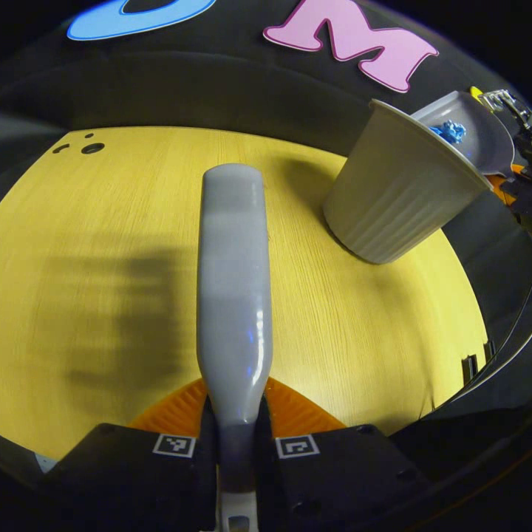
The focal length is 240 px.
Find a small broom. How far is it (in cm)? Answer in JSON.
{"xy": [234, 281], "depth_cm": 10.8}
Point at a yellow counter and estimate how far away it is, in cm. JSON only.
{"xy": [76, 296], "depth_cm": 21.9}
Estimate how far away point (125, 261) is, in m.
0.26
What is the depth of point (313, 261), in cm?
32.2
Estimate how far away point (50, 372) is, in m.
0.17
